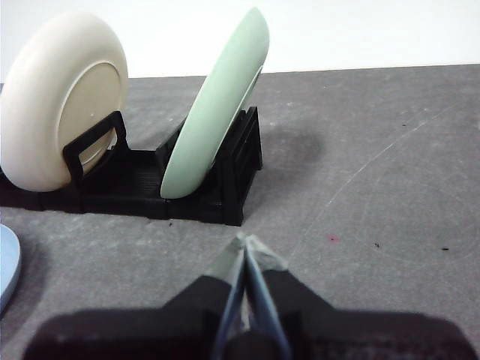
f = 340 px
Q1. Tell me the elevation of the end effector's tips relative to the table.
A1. 122 millimetres

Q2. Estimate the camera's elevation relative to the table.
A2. 216 millimetres

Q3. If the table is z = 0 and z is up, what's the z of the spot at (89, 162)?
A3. 37 millimetres

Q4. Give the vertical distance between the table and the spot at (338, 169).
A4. 0 millimetres

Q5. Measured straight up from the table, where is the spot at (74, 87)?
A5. 133 millimetres

